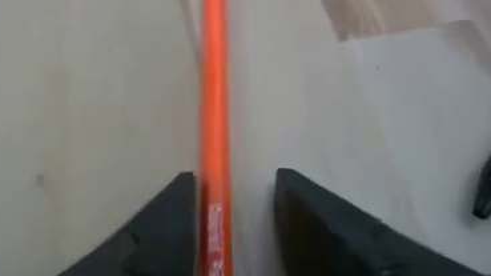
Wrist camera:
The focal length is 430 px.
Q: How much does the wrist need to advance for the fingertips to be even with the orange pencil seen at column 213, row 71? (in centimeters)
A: approx. 1.2 cm
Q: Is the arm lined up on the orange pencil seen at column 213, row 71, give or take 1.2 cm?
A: no
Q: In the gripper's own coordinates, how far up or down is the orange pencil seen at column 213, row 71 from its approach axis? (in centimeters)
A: up 2.7 cm
